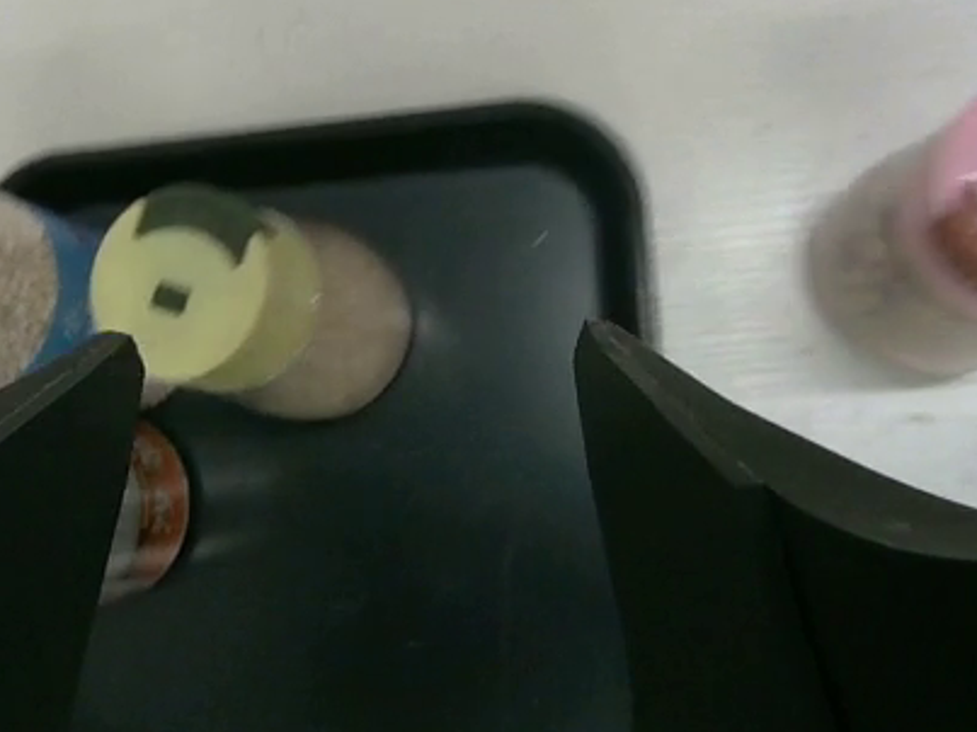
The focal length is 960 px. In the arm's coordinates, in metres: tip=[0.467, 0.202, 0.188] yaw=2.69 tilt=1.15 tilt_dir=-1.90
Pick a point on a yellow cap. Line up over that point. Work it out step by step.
Yellow cap: pixel (207, 287)
Spot straight below the gripper: (516, 417)
Gap right in the image ≈ -0.054 m
Gap up in the image ≈ 0.025 m
Image right, in the arm's axes = (cos(yaw), sin(yaw)) = (cos(2.69), sin(2.69)) = (-0.900, 0.436)
Image up, in the arm's axes = (-sin(yaw), cos(yaw)) = (-0.436, -0.900)
Move = gap right * image right + gap up * image up = -0.054 * (-0.900, 0.436) + 0.025 * (-0.436, -0.900) = (0.038, -0.046) m
New position = tip + move = (0.467, 0.202) + (0.038, -0.046) = (0.505, 0.156) m
Length of the move = sqrt(0.038^2 + (-0.046)^2) = 0.060 m
Lined up already (within 0.02 m)? 0.060 >= 0.02, so no
